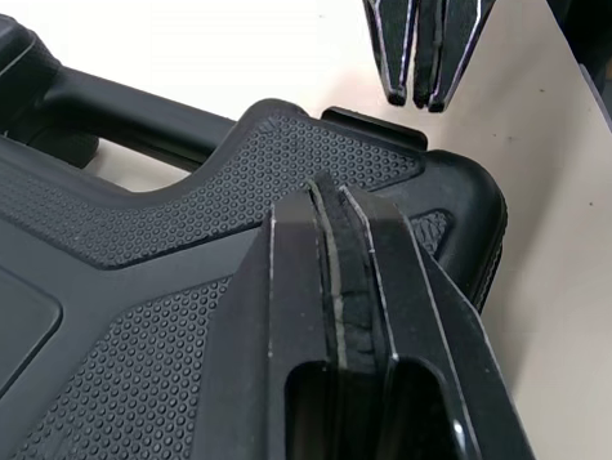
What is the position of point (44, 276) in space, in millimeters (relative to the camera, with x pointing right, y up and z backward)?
(-58, -10, -112)

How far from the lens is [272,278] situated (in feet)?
0.211

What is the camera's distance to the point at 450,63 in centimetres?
12.0

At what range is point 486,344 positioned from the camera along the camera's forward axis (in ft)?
0.200

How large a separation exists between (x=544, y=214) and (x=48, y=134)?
0.178m

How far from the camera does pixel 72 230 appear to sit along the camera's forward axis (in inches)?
4.74

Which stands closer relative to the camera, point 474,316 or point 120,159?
point 474,316

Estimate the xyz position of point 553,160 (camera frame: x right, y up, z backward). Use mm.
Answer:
(90, 25, -183)

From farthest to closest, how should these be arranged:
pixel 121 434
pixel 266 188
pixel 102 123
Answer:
pixel 102 123
pixel 266 188
pixel 121 434

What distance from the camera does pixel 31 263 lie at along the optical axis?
11.6 cm

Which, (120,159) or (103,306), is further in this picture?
(120,159)

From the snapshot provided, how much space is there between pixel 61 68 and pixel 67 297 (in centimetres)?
11.3

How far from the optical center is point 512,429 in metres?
0.054

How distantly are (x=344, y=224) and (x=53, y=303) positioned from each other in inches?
2.69

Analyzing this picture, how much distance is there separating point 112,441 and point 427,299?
0.060 meters

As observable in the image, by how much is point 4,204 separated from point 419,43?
110mm

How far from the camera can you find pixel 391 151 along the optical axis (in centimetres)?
11.9

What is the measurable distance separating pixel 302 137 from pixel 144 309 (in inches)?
2.21

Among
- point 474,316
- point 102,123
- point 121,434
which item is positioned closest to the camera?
point 474,316

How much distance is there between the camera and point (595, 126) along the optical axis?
0.189 m

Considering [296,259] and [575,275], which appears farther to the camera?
[575,275]

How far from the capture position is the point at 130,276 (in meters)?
0.109

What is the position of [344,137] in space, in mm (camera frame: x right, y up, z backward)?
(9, 23, -124)
